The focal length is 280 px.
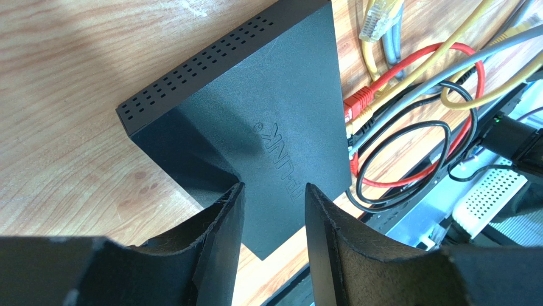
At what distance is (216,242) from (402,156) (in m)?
0.33

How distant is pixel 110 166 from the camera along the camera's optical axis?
0.13 meters

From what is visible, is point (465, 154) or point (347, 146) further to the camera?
point (465, 154)

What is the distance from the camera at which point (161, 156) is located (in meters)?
0.11

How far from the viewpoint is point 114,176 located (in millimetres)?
132

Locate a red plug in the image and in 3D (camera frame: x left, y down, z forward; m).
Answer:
[360, 100], at (-0.058, -0.037, 0.188)

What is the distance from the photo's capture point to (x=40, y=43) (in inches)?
3.54

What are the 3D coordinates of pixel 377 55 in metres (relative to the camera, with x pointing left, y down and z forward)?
(-0.075, -0.073, 0.201)

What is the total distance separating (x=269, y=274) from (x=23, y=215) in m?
0.24

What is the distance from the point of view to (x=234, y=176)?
145 mm

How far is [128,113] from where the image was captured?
0.358 feet

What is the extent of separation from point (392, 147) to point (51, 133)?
0.30 m

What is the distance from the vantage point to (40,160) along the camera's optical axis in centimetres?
10.9

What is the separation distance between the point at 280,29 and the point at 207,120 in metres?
0.05

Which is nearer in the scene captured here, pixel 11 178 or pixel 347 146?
pixel 11 178

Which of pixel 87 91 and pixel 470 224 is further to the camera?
pixel 470 224

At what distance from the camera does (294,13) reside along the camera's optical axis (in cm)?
11.9

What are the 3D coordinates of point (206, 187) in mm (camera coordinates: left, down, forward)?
(34, 16, 137)
